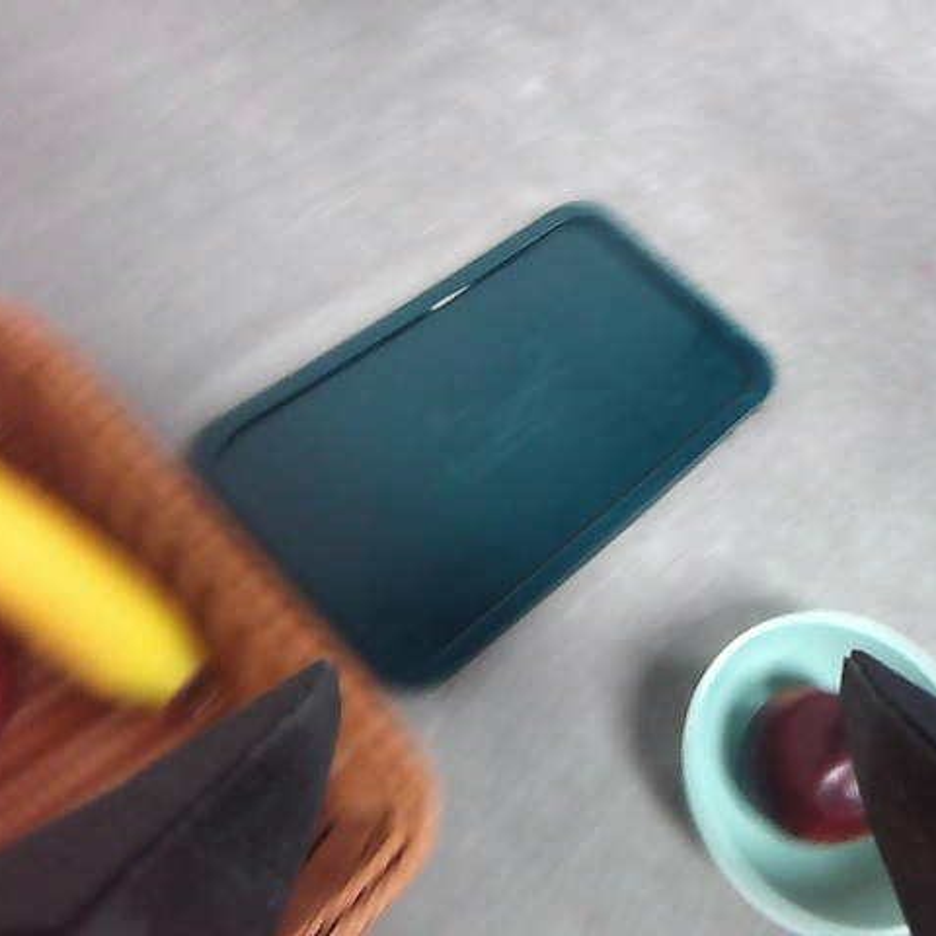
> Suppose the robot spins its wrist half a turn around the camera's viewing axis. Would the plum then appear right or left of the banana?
left
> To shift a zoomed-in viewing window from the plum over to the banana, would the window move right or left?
left
